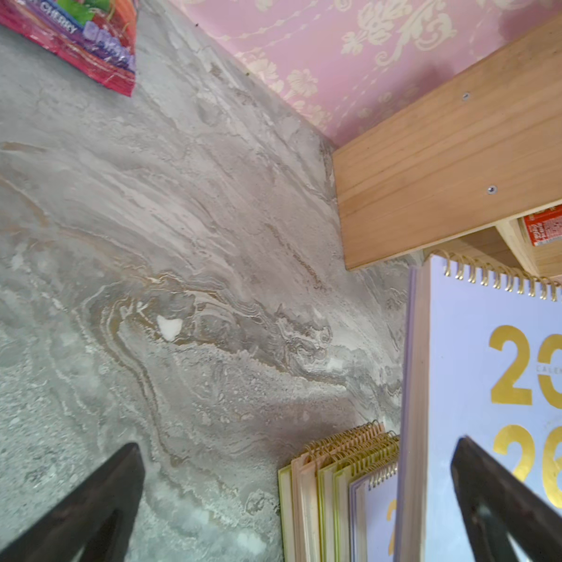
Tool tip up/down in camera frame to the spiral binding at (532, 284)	up
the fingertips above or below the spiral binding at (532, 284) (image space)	below
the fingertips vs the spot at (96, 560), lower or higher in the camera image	higher
